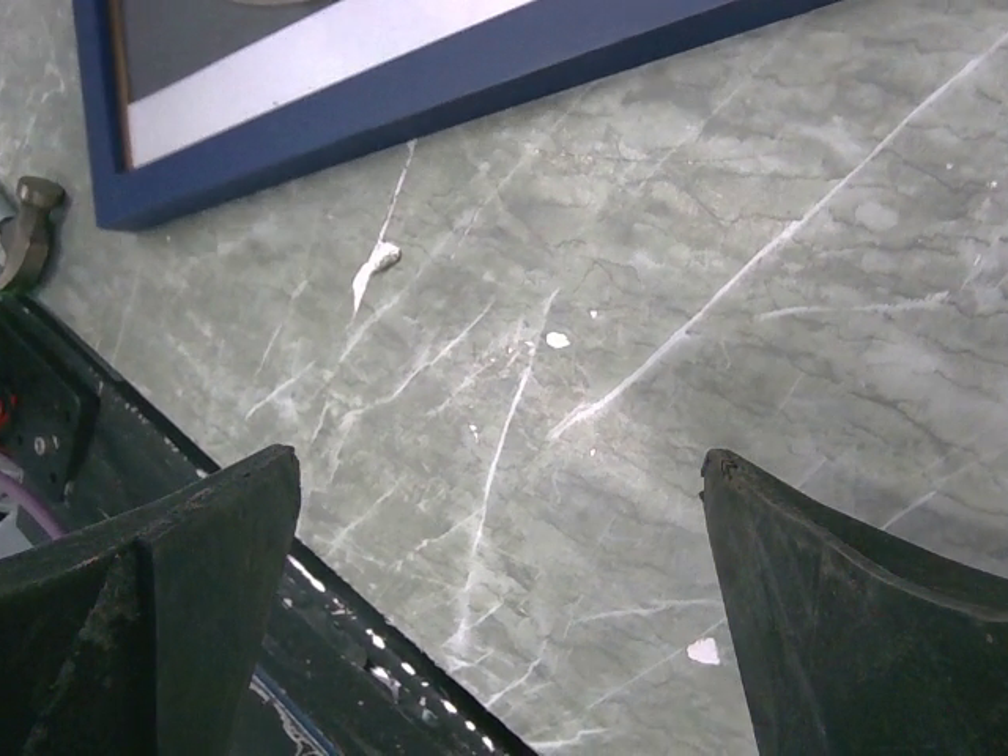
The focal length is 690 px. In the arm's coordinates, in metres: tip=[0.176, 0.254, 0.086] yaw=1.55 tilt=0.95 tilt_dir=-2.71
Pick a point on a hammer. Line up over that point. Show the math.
Hammer: pixel (22, 221)
Spot straight below the gripper: (632, 425)
Offset right in the picture ≈ -0.341 m
Offset up in the picture ≈ 0.091 m
Picture right, in the arm's axes = (cos(yaw), sin(yaw)) = (cos(1.55), sin(1.55)) = (0.021, 1.000)
Picture up, in the arm's axes = (-sin(yaw), cos(yaw)) = (-1.000, 0.021)
Move = offset right · picture right + offset up · picture up = -0.341 · (0.021, 1.000) + 0.091 · (-1.000, 0.021) = (-0.098, -0.339) m
Goal = tip + move = (0.176, 0.254) + (-0.098, -0.339) = (0.078, -0.085) m
Length of the move = √((-0.098)² + (-0.339)²) = 0.353 m
Lined up before the move (within 0.02 m)? 0.353 ≥ 0.02, so no
